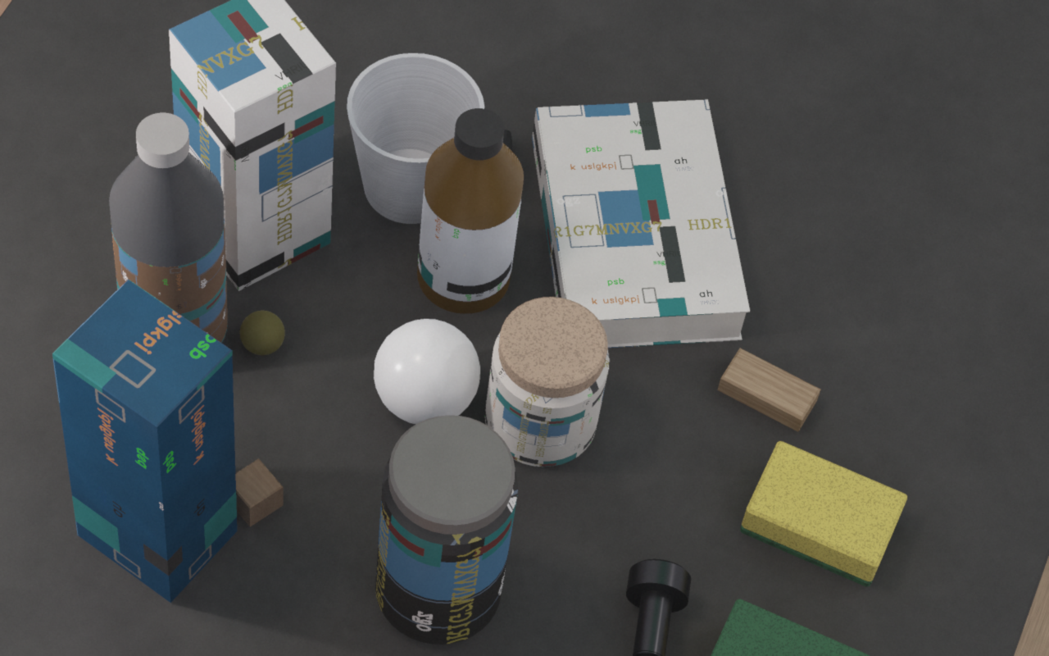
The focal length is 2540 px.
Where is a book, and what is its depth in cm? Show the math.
Position in the image: (641, 220)
Endpoints: (546, 237), (730, 210)
Apparent span = √((730 - 546)² + (237 - 210)²) = 186 px
True span ≈ 12.3 cm
Depth = focal length × true span / apparent span = 2540 × 12.3 / 186 = 168.0 cm
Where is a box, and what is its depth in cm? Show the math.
Position in the image: (149, 438)
Endpoints: (66, 452), (234, 429)
Apparent span = √((234 - 66)² + (452 - 429)²) = 170 px
True span ≈ 9.8 cm
Depth = focal length × true span / apparent span = 2540 × 9.8 / 170 = 146.4 cm
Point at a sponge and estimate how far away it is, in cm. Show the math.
Position in the image: (823, 513)
Endpoints: (757, 485), (888, 541)
Apparent span = √((888 - 757)² + (541 - 485)²) = 142 px
True span ≈ 8.7 cm
Depth = focal length × true span / apparent span = 2540 × 8.7 / 142 = 155.6 cm
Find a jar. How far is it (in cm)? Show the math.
Position in the image: (445, 529)
Endpoints: (380, 524), (510, 534)
Apparent span = √((510 - 380)² + (534 - 524)²) = 130 px
True span ≈ 7.5 cm
Depth = focal length × true span / apparent span = 2540 × 7.5 / 130 = 146.5 cm
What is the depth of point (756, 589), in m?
1.569
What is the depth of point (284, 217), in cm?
162.2
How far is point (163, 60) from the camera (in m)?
1.755
